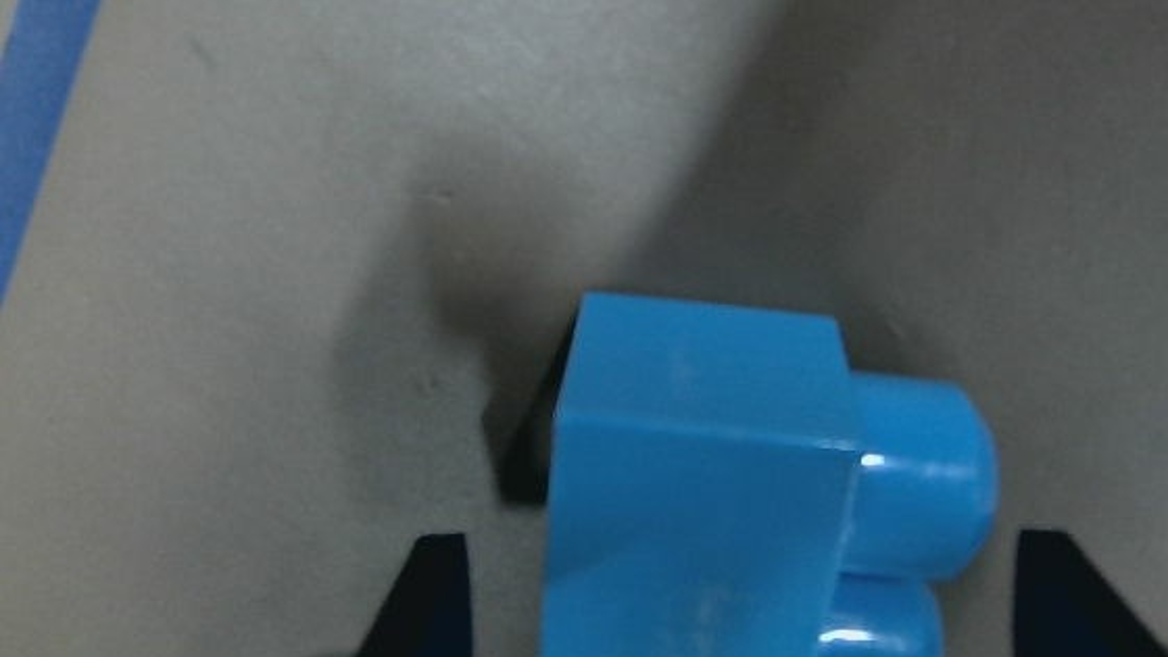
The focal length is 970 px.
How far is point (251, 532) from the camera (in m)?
0.165
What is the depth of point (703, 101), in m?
0.131
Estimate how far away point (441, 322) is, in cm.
14.7
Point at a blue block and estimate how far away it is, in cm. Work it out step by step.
Position in the image: (753, 491)
Opposite edges: (551, 495), (989, 520)
Apparent size = √((989 − 551)² + (520 − 495)²) = 439 px
True size ≈ 5.8 cm
Depth = focal length × true size ÷ apparent size = 970 × 5.8 ÷ 439 = 12.8 cm
